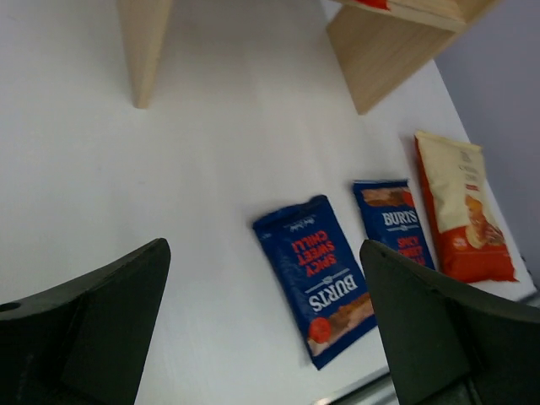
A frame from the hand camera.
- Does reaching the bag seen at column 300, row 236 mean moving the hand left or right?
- The lateral correction needed for the bag seen at column 300, row 236 is to the right.
